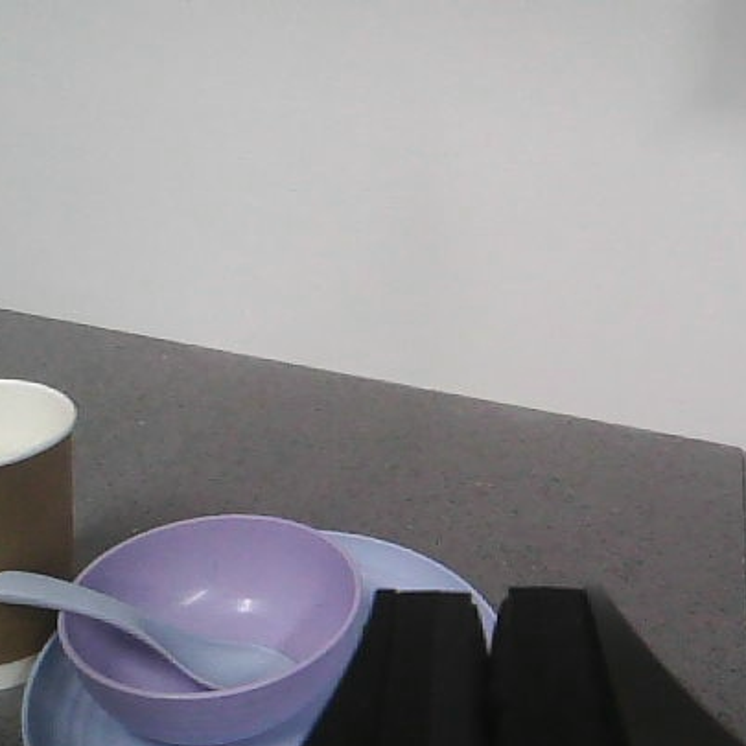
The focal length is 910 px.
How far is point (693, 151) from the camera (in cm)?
67.3
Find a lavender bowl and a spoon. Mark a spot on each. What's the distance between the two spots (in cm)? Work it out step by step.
Lavender bowl: at (249, 579), depth ≈ 48.6 cm
Spoon: at (216, 664), depth ≈ 45.0 cm
Offset across the image ≈ 3.5 cm
Depth offset = 48.6 − 45.0 = 3.6 cm
Distance = √(offset across the image² + depth offset²) = √(3.5² + 3.6²) = 5.0 cm
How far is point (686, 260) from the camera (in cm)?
70.5
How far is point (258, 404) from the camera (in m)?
0.74
